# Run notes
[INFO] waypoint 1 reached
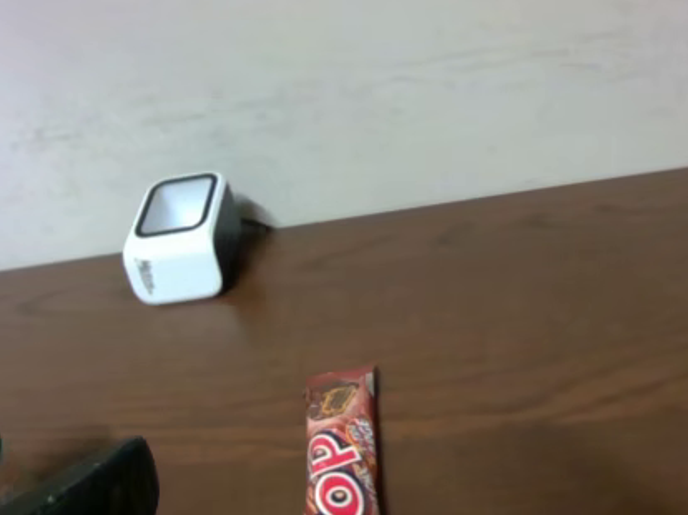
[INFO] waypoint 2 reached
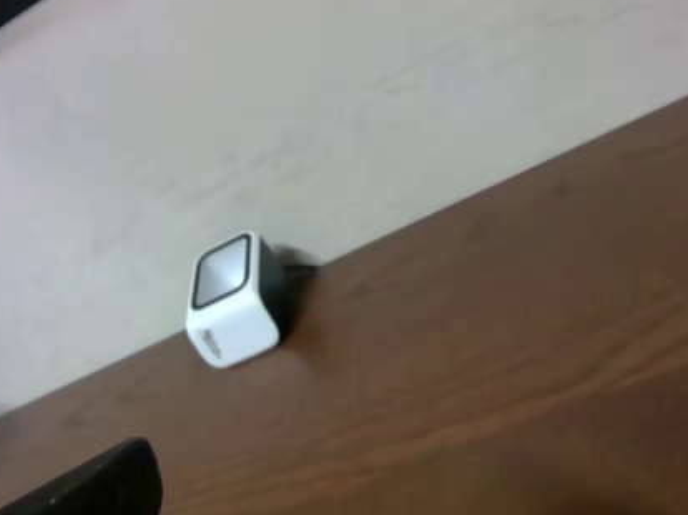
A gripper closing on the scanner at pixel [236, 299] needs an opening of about 11.4 centimeters.
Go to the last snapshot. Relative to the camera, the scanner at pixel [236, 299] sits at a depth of 51.0 centimeters.
